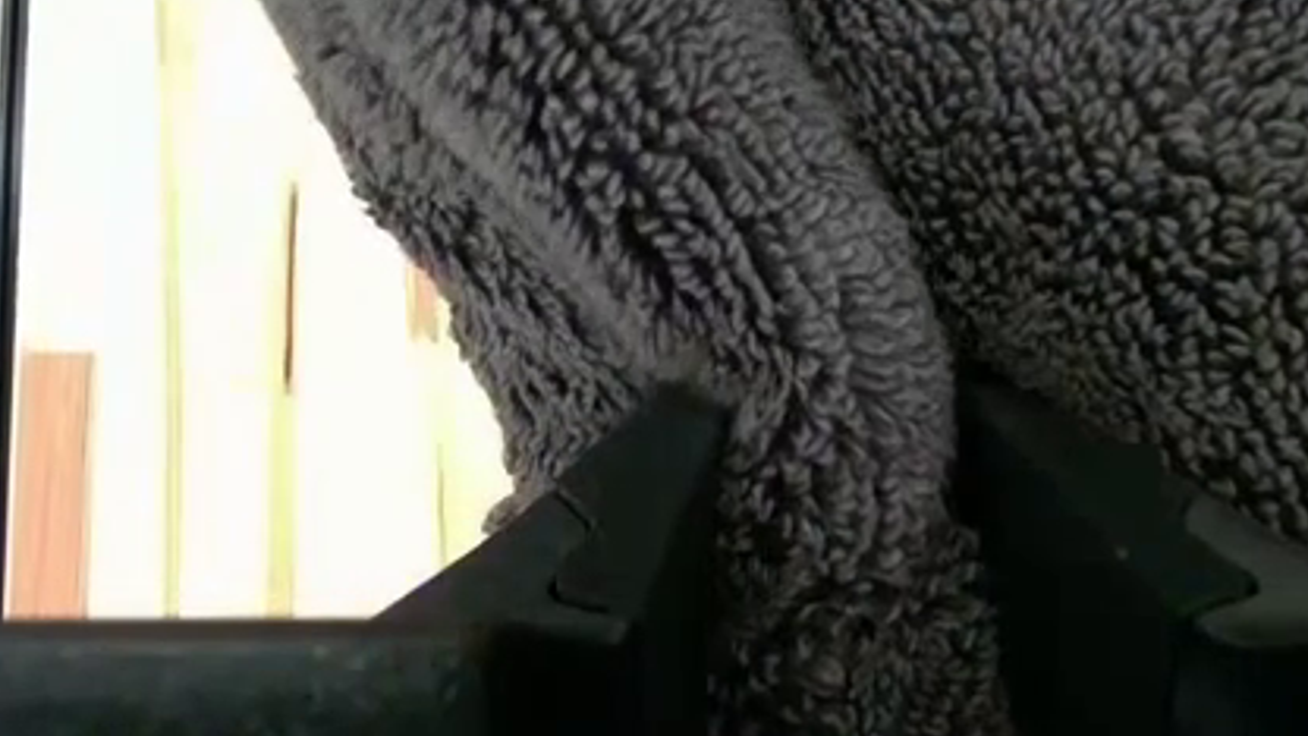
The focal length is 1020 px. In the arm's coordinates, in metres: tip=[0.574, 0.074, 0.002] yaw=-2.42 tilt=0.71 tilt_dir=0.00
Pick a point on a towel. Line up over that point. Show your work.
Towel: pixel (837, 419)
Where the gripper would land: (856, 407)
Error right in the image ≈ 0.007 m
Error up in the image ≈ 0.000 m
Image right, in the arm's axes = (cos(yaw), sin(yaw)) = (cos(-2.42), sin(-2.42)) = (-0.751, -0.661)
Image up, in the arm's axes = (-sin(yaw), cos(yaw)) = (0.661, -0.751)
Move = error right × image right + error up × image up = 0.007 × (-0.751, -0.661) + 0.000 × (0.661, -0.751) = (-0.005, -0.005) m
Target = tip + move = (0.574, 0.074) + (-0.005, -0.005) = (0.569, 0.069) m
Distance to move = √((-0.005)² + (-0.005)²) = 0.007 m
Lined up before the move (within 0.02 m)? 0.007 < 0.02, so yes
